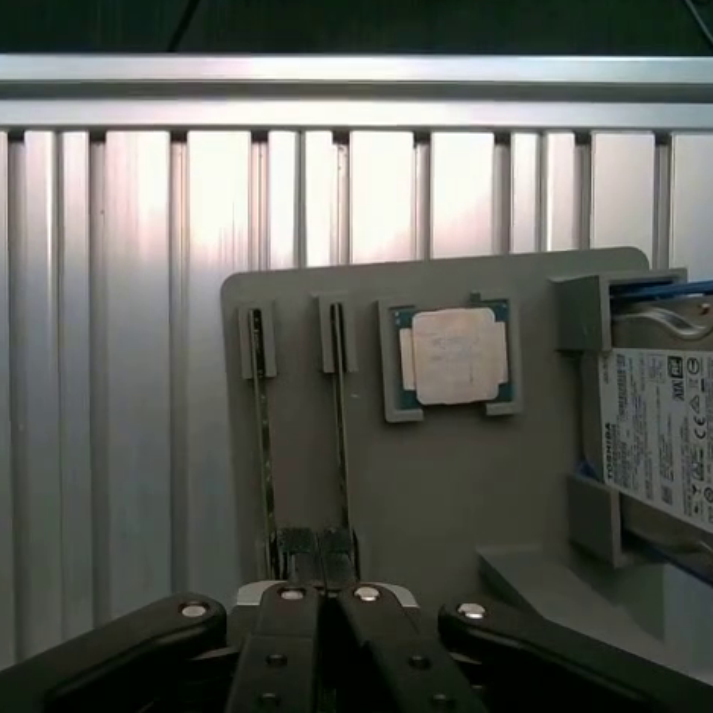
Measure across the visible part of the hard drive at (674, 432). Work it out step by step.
Physical span ≈ 9.9 cm
Endpoints: (674, 298), (674, 561)
Span in the image = 561 − 298 = 263 px
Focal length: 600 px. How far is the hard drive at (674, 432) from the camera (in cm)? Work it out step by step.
Distance = focal length × physical span ÷ span in the image = 600 × 9.9 ÷ 263 = 22.6 cm
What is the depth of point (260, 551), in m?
0.287
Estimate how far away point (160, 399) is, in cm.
29.5
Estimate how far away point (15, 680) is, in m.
0.079
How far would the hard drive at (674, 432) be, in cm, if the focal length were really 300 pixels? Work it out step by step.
Distance = focal length × physical span ÷ span in the image = 300 × 9.9 ÷ 263 = 11.3 cm
